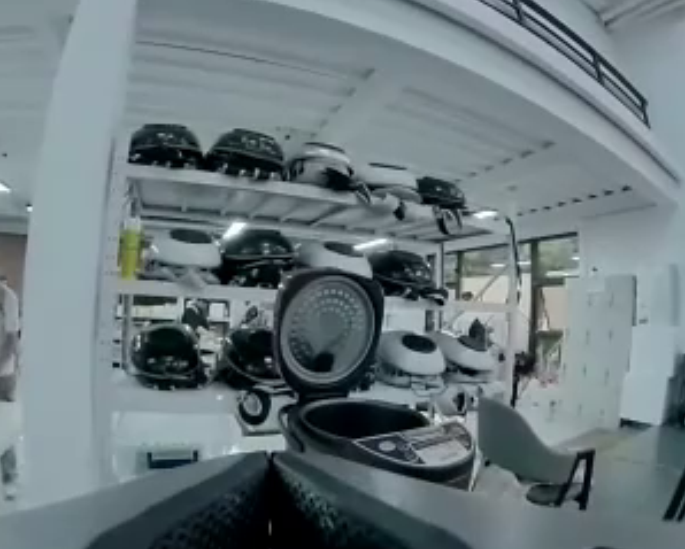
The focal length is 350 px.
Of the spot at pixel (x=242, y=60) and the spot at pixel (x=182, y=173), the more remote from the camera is the spot at pixel (x=242, y=60).
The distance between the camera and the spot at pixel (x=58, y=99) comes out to 0.87 metres.
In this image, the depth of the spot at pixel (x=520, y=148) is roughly 3.23 metres.
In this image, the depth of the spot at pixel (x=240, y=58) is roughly 1.95 metres.
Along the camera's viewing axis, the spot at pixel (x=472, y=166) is 3.76 metres out.
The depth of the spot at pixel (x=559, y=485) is 1.18 metres.
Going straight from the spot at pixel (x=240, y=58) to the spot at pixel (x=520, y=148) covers 2.66 metres.
